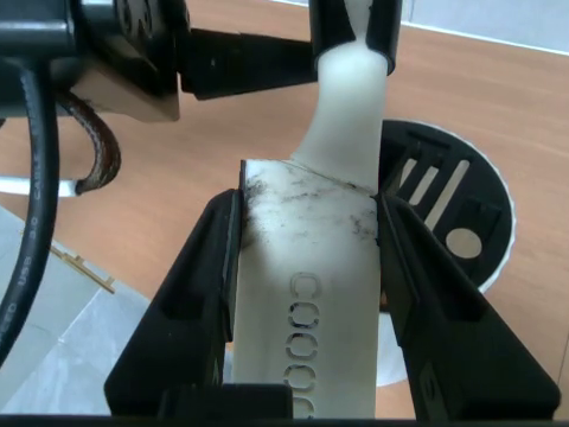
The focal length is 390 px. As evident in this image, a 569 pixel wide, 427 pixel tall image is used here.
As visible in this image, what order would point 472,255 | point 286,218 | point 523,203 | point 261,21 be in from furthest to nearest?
point 261,21 > point 523,203 > point 472,255 > point 286,218

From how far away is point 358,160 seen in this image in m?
0.14

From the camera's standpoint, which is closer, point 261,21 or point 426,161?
point 426,161

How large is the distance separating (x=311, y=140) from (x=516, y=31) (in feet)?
1.99

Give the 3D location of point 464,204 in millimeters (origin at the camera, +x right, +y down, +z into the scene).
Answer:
(116, -6, 249)

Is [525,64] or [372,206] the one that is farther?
[525,64]

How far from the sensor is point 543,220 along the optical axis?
45.6 centimetres

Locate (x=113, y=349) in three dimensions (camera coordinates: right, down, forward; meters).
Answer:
(-0.590, 0.467, 1.306)

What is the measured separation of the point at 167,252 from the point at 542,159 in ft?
1.66

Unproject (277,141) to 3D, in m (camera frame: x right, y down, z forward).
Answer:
(-0.011, -0.111, 0.594)

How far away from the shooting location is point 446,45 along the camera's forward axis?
0.65 m

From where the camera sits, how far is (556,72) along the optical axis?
565 millimetres

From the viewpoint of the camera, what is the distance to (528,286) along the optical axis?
41.4 cm

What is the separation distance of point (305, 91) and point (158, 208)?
313 mm

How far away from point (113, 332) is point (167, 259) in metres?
1.01

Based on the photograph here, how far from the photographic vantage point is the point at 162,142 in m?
0.63

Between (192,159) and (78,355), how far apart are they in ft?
3.50

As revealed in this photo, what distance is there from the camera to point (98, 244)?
0.53m

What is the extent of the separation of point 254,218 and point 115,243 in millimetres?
453

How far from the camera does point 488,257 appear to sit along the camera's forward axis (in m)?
0.23

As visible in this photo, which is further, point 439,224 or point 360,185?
point 439,224

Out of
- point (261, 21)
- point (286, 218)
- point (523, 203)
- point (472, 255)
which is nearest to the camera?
point (286, 218)

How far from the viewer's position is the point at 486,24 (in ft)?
1.93
